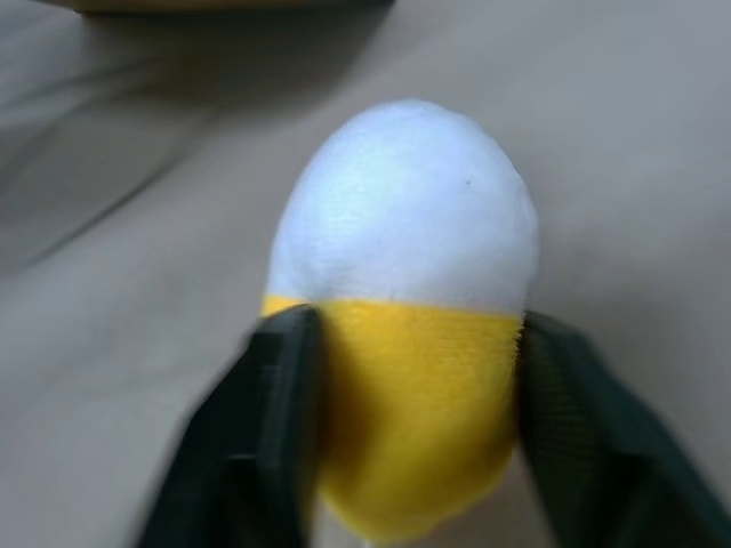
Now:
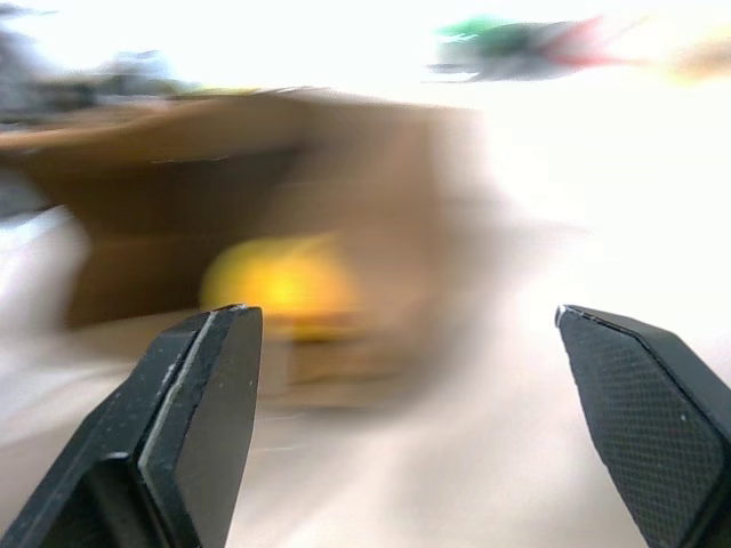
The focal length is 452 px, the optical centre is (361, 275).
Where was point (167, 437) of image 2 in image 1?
on the gripper
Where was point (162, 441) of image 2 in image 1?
on the gripper
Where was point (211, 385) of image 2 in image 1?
on the gripper
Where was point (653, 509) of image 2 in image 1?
on the gripper
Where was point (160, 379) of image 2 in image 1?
on the gripper
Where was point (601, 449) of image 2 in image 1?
on the gripper
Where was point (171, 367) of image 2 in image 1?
on the gripper
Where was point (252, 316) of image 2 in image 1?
on the gripper
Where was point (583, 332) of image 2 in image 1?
on the gripper
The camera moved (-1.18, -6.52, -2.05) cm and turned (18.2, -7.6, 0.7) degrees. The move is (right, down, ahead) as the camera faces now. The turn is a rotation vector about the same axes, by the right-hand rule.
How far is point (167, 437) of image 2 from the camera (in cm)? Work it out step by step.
Same point in image 1: it moves with the camera, so can't triangulate
Depth by eye ≈ 5.8 cm
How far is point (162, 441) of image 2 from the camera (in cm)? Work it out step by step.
Same point in image 1: it moves with the camera, so can't triangulate
Depth by eye ≈ 5.7 cm
